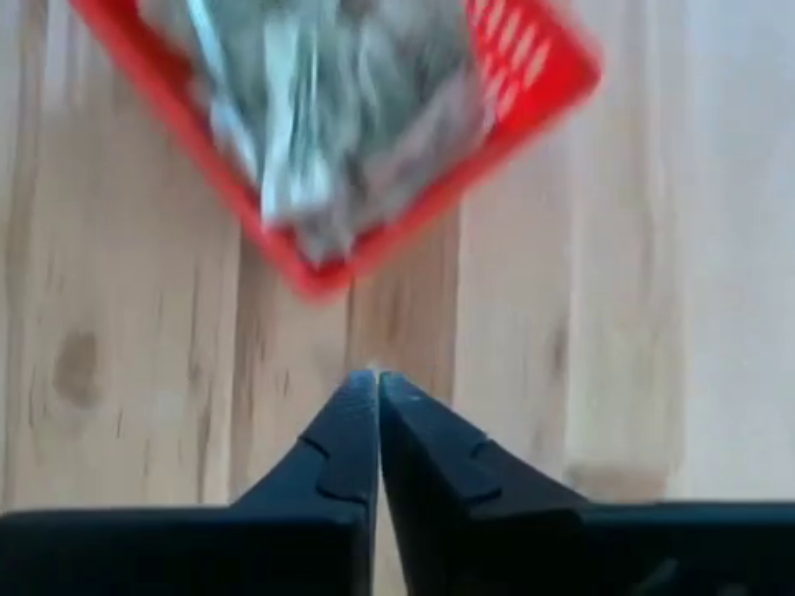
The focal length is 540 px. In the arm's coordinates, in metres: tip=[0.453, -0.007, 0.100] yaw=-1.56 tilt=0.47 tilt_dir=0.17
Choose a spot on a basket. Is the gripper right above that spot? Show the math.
Basket: at (159, 68)
Spot straight below the gripper: (379, 372)
Error right in the picture ≈ -0.072 m
Error up in the picture ≈ 0.102 m
Picture right, in the arm's axes = (cos(yaw), sin(yaw)) = (cos(-1.56), sin(-1.56)) = (0.011, -1.000)
Picture up, in the arm's axes = (-sin(yaw), cos(yaw)) = (1.000, 0.011)
Move = error right · picture right + error up · picture up = -0.072 · (0.011, -1.000) + 0.102 · (1.000, 0.011) = (0.101, 0.073) m
Goal = tip + move = (0.453, -0.007) + (0.101, 0.073) = (0.554, 0.066) m
Length of the move = √(0.101² + 0.073²) = 0.125 m
Lined up (within 0.02 m)? 0.125 ≥ 0.02, so no
